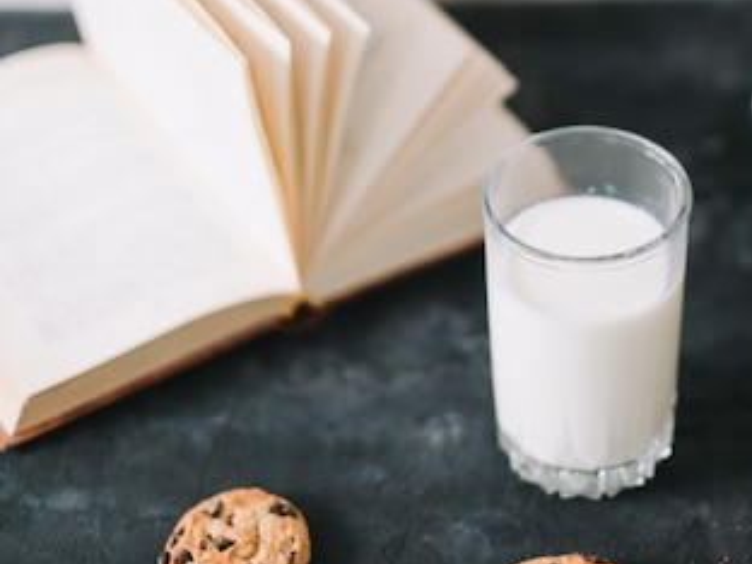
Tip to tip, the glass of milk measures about 5.1 inches.
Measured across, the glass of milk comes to 2.7 inches.
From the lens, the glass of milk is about 33.9 inches away.
